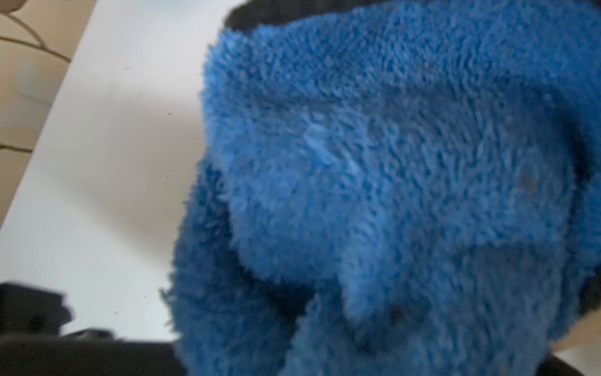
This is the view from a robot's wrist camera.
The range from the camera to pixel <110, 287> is 0.400 metres.
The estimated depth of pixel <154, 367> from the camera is 0.135 metres.
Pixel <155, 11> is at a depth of 0.480 metres.
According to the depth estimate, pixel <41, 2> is 0.623 metres from the camera.
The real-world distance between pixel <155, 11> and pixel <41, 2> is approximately 0.252 metres.
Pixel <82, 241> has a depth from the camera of 0.455 metres.
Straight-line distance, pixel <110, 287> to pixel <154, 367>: 0.294 metres.
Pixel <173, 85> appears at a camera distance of 0.414 metres.
